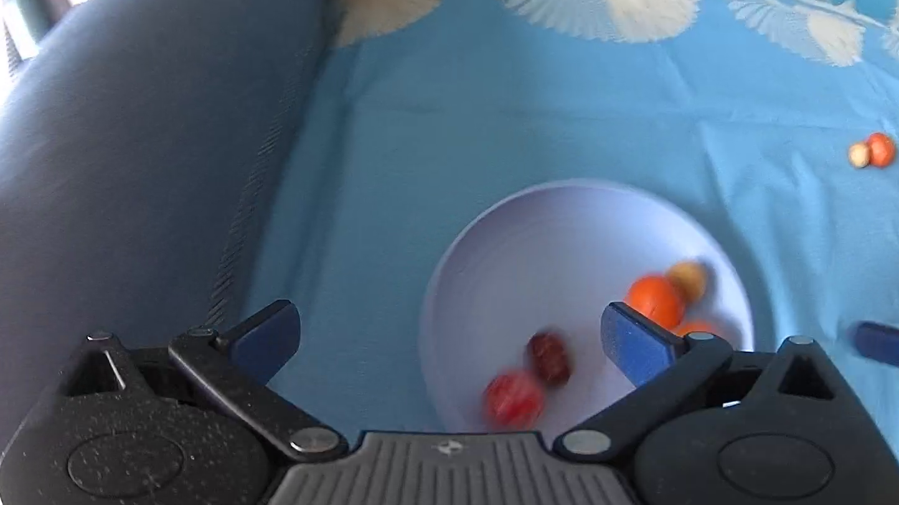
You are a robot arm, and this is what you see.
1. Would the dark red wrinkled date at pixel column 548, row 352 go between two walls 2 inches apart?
yes
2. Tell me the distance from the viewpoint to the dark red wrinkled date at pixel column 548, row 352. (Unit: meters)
0.236
